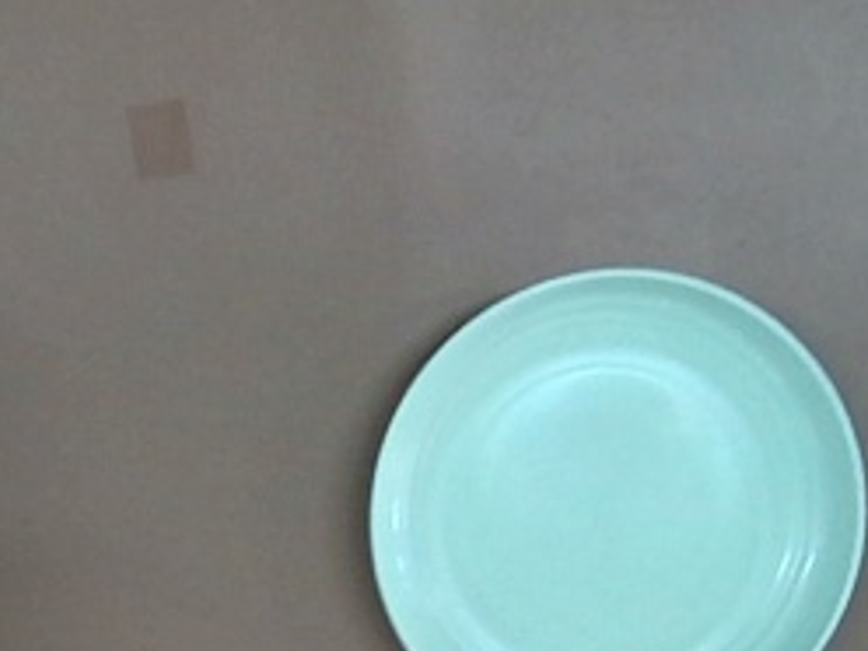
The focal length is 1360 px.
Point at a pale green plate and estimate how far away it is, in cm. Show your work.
Location: (617, 488)
Edge pixels: (372, 514), (862, 514)
Apparent size = 862 - 372 = 490 px
Physical size ≈ 19.8 cm
Distance from the camera = focal length · physical size / apparent size = 1360 · 19.8 / 490 = 55.0 cm
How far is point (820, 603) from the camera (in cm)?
55.0
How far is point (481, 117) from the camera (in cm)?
55.2
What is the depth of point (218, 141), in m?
0.553
